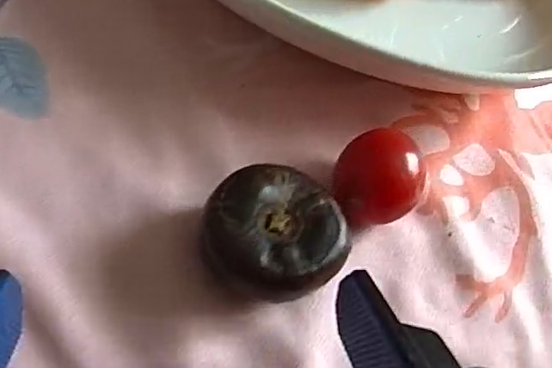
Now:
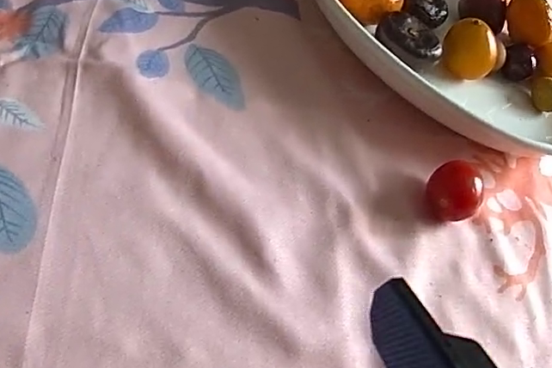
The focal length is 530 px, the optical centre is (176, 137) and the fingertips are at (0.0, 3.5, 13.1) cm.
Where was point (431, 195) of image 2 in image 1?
[339, 190]
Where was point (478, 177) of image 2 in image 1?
[412, 148]
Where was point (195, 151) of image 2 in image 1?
out of view
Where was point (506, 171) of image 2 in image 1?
[465, 118]
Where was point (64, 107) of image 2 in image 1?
out of view
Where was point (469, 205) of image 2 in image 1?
[402, 196]
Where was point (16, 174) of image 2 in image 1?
out of view
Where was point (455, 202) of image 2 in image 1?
[377, 197]
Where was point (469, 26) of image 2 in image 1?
out of view
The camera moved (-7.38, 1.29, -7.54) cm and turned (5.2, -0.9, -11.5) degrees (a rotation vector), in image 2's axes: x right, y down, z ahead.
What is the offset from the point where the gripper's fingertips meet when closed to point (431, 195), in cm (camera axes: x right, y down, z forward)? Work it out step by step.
In image 1: (339, 190)
Lens distortion: too large to triangulate
Estimated depth ≈ 22.8 cm
Right of the camera ≈ 12.0 cm
Down from the camera ≈ 2.7 cm
From the fingertips = (right, down, depth) − fingertips = (12.0, 2.7, 22.8) − (0.0, 3.5, 13.1) = (12.0, -0.8, 9.7) cm
If I closed now, would that point be between the fingertips? no
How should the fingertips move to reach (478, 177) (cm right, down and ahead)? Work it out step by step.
In image 1: (412, 148)
Lens distortion: large, but it has little effect on this depth
Without the rotation = (412, 148) rotated by (-5.2, 0.9, 11.5) degrees = (413, 245)
Shift in y = 245 − 177 = 68 px
Pixels from centre = 245 − 137 = 108 px
Depth = (focal length × move down − pixels from centre × move ahead) ÷ shift = (530 × 1.29 − 108 × (-7.54)) ÷ 68 = (683.7 − (-814.32)) ÷ 68 = 1498.02 ÷ 68 = 22.0 cm
Right of the camera ≈ 14.2 cm
Down from the camera ≈ 1.9 cm
From the fingertips = (right, down, depth) − fingertips = (14.2, 1.9, 22.0) − (0.0, 3.5, 13.1) = (14.2, -1.6, 8.9) cm
If I closed now, would that point be between the fingertips? no
